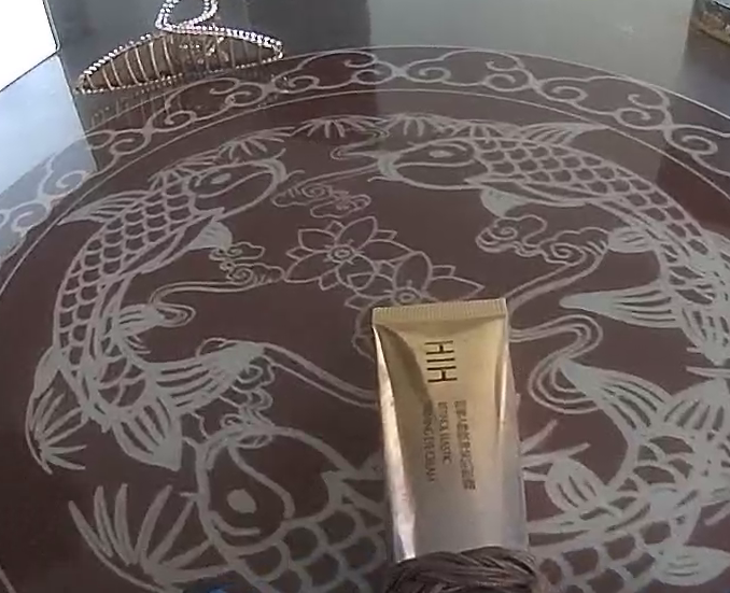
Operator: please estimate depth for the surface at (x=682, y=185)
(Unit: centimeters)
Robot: approx. 20.9 centimeters
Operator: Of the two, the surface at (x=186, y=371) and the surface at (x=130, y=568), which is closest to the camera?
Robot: the surface at (x=130, y=568)
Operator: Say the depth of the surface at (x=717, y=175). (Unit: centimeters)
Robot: approx. 21.2 centimeters
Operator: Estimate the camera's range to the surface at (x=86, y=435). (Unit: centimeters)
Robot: approx. 16.0 centimeters
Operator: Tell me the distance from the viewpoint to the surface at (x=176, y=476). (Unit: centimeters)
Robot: approx. 14.7 centimeters
